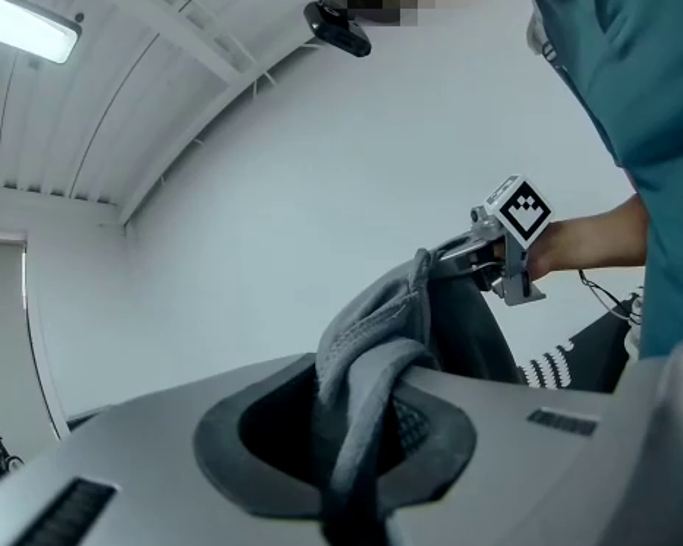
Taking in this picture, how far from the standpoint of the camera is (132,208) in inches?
62.81

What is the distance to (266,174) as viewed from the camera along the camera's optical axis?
1127 millimetres

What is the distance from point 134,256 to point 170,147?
46.25 inches

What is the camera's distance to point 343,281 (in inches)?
42.25

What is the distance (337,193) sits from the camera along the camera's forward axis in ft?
3.351

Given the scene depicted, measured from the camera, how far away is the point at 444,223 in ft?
2.944

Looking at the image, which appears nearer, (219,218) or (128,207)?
(219,218)

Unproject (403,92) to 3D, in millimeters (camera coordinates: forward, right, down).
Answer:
(850, 325, -857)

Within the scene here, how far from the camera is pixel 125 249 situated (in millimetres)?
1613

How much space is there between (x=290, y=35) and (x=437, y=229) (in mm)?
1350

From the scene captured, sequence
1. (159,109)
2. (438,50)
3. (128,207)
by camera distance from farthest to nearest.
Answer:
(128,207), (159,109), (438,50)

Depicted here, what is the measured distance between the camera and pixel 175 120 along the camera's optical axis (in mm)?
1129

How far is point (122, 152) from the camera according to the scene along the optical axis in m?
1.199

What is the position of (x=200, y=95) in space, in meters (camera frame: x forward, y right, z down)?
(1.035, -0.958, -1.191)

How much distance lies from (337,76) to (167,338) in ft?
7.716

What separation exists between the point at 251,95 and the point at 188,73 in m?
0.505

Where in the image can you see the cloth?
(365, 362)

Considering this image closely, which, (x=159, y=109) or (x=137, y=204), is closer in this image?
(x=159, y=109)
